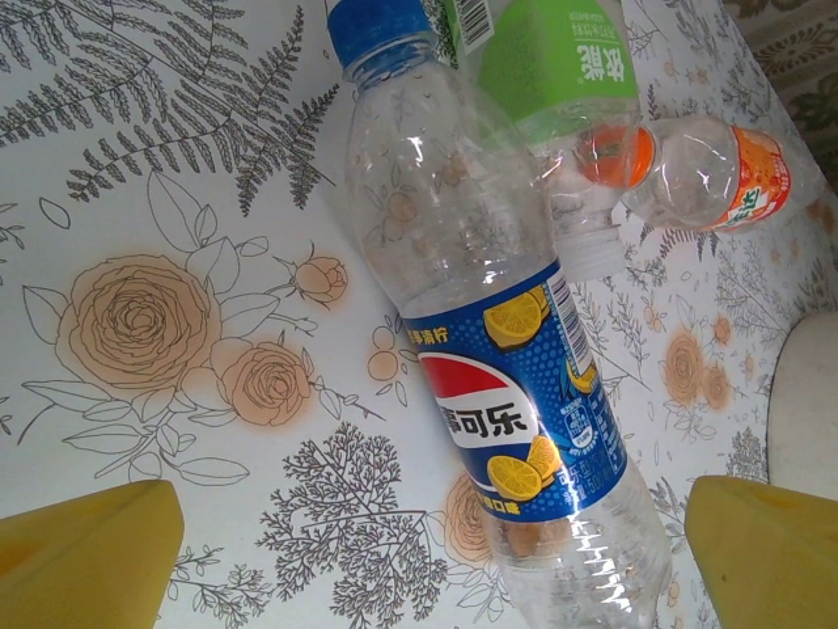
### In the direction the gripper is pointing, how far off is the blue-label bottle located at (498, 393), in centimetres? Round it. Say it as you would aloud.
six centimetres

### Which way, and how far, should the hand shift sideways to be centered on the blue-label bottle located at (498, 393), in centimetres? Round it. Say it as you would aloud.
right two centimetres

